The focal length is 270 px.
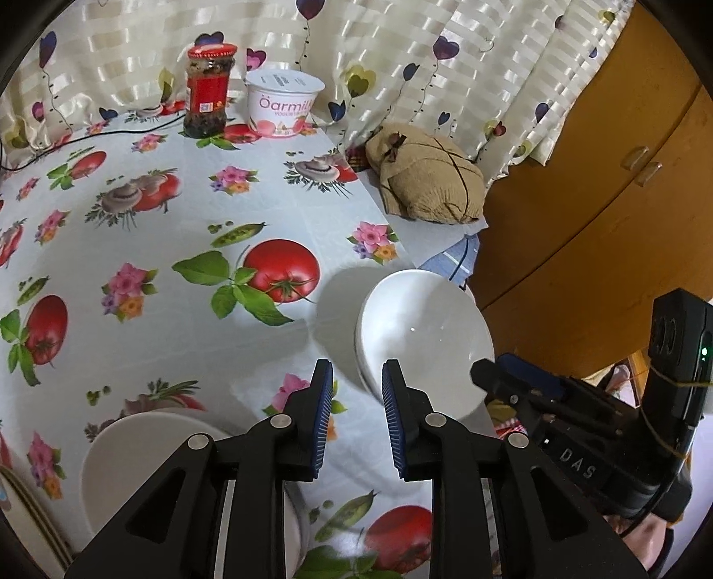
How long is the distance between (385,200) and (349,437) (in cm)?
48.1

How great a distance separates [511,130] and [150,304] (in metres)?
0.829

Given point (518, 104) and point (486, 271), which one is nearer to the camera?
point (518, 104)

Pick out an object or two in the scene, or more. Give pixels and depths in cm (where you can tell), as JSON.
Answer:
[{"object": "red-lidded jar", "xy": [207, 89], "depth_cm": 22.7}, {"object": "flowered tablecloth", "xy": [178, 214], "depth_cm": 22.2}, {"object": "white bowl", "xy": [423, 329], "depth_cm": 17.9}, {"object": "white plate", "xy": [147, 454]}, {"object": "yogurt tub", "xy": [283, 104], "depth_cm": 28.4}, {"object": "black cable", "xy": [116, 131]}]

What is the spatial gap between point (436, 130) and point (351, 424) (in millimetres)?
769

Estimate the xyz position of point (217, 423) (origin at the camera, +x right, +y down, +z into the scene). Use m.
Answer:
(-0.093, 0.085, 0.156)

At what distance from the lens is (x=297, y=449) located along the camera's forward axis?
71 mm

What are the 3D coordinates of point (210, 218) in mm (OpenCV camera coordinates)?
(-140, -78, 232)

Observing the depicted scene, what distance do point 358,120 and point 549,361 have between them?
92.5 centimetres

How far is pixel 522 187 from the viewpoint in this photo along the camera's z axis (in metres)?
0.683

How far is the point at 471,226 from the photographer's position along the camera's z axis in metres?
0.676

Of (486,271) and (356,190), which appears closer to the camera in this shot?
(356,190)

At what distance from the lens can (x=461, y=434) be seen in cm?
6.8

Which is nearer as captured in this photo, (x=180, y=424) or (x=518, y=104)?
(x=180, y=424)

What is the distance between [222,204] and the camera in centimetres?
24.5

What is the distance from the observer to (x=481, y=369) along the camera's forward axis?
15.0cm

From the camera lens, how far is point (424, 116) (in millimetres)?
583

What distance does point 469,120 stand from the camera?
0.600 m
